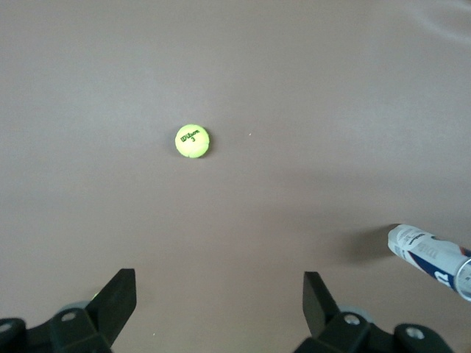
Which way is the ball from the hand, and how far along each of the hand's axes?
Answer: 81 mm to the left, 105 mm up, 415 mm forward
